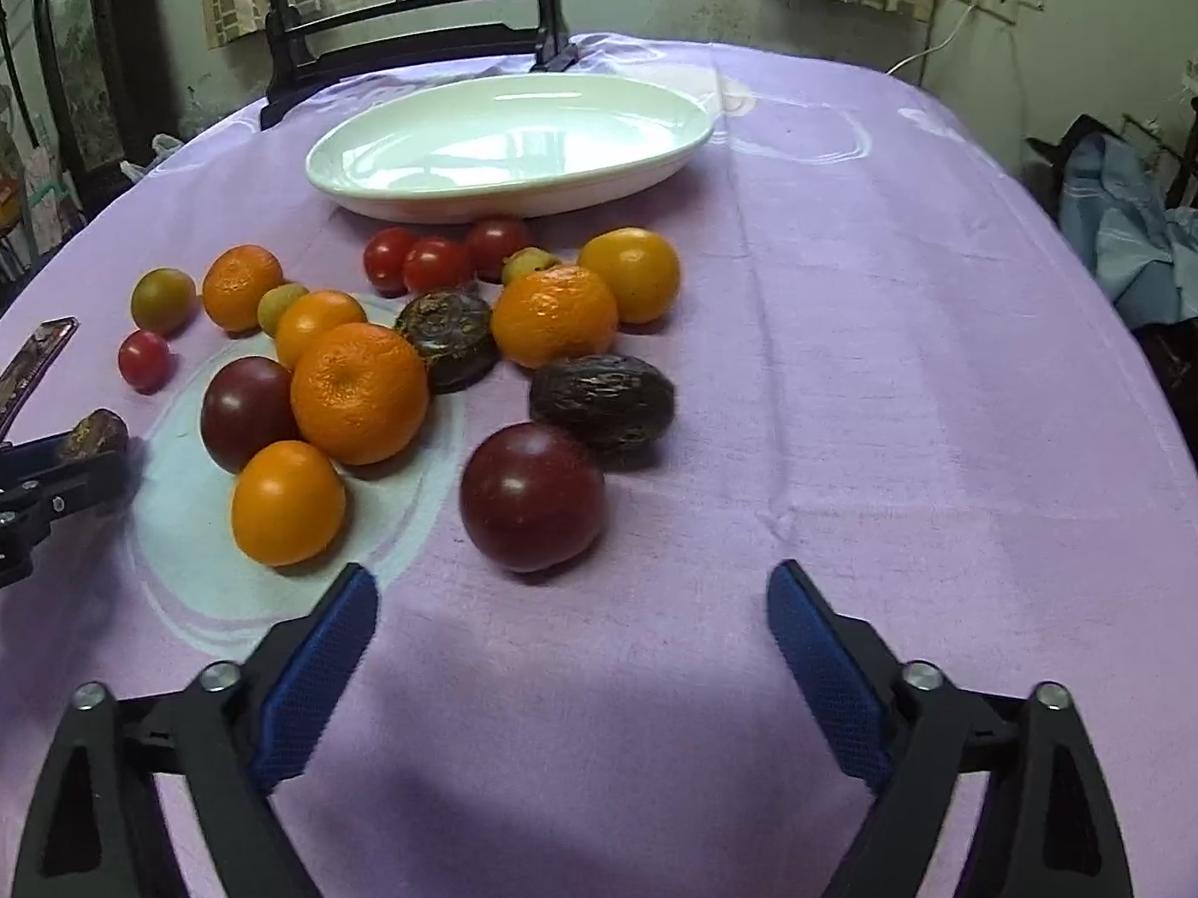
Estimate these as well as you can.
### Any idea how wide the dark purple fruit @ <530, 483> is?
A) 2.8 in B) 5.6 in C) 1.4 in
C

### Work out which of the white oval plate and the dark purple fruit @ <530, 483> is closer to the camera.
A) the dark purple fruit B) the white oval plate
A

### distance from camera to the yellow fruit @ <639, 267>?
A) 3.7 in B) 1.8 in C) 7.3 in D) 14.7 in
C

